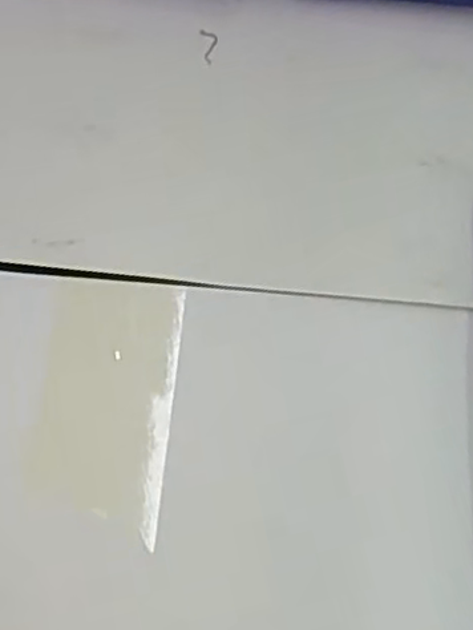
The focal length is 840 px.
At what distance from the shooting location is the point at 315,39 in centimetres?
44.3

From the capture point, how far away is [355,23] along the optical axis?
0.447m

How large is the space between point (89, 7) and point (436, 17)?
7.40 inches

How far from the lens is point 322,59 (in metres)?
0.437

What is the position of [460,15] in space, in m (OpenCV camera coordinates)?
(0.121, -0.162, 0.447)

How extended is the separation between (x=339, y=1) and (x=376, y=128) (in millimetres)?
85

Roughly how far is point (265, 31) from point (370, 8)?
0.196 feet

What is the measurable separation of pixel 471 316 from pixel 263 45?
0.182 meters

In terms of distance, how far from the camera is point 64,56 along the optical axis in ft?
1.466

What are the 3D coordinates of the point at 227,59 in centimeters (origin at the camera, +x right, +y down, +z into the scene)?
(-0.5, -13.6, 43.9)

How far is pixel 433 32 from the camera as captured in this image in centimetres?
44.2

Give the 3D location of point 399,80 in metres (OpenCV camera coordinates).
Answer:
(0.085, -0.122, 0.432)

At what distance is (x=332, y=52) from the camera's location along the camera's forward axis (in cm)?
44.0

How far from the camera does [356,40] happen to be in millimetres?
441

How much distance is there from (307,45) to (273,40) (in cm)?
1.9

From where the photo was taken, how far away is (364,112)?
0.423 meters

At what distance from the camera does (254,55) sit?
1.442 ft
